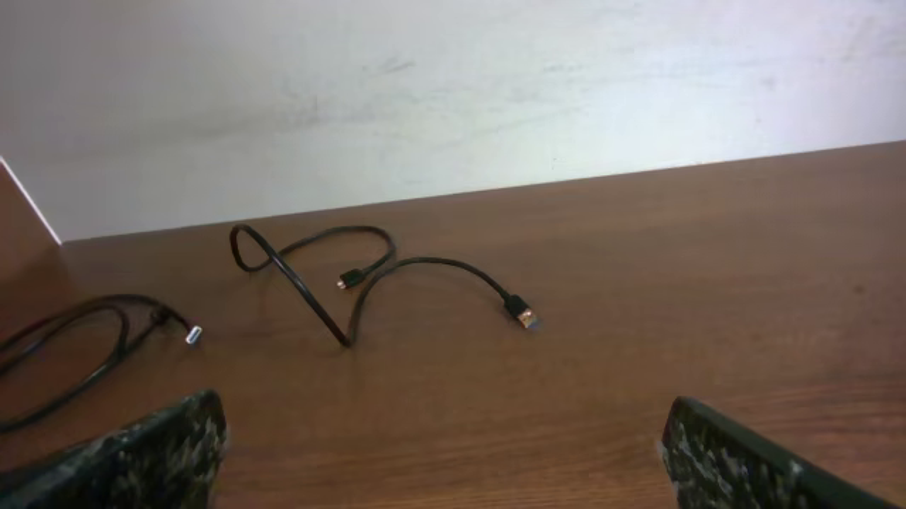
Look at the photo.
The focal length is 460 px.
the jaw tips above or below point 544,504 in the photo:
above
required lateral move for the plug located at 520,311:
right
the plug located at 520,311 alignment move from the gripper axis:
right by 2.1 inches / down by 5.4 inches
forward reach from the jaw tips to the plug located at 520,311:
9.9 inches
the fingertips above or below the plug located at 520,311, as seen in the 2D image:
below
